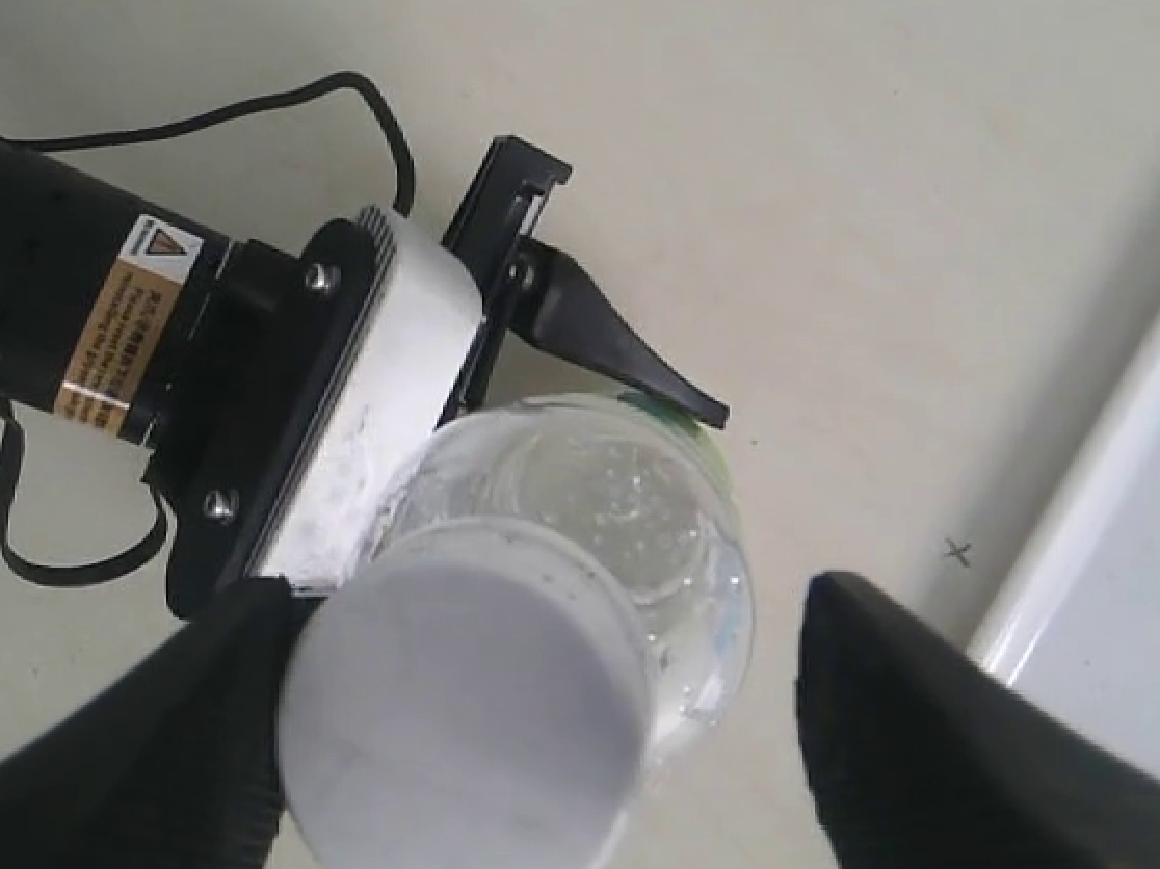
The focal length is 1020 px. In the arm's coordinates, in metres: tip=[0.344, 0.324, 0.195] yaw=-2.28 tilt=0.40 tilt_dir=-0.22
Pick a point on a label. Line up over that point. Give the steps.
Label: at (159, 254)
Where the gripper would land: (554, 653)
Offset right in the image ≈ -0.112 m
Offset up in the image ≈ 0.057 m
Image right, in the arm's axes = (cos(yaw), sin(yaw)) = (cos(-2.28), sin(-2.28)) = (-0.651, -0.759)
Image up, in the arm's axes = (-sin(yaw), cos(yaw)) = (0.759, -0.651)
Move = offset right × image right + offset up × image up = -0.112 × (-0.651, -0.759) + 0.057 × (0.759, -0.651) = (0.116, 0.048) m
New position = tip + move = (0.344, 0.324) + (0.116, 0.048) = (0.460, 0.372) m
Length of the move = √(0.116² + 0.048²) = 0.126 m
Lined up before the move (within 0.02 m)? 0.126 ≥ 0.02, so no
